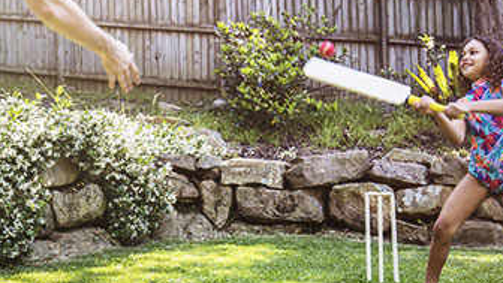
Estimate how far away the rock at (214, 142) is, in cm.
743.0
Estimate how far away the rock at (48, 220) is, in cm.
529.3
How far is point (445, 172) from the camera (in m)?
6.730
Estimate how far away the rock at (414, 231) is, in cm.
663.7
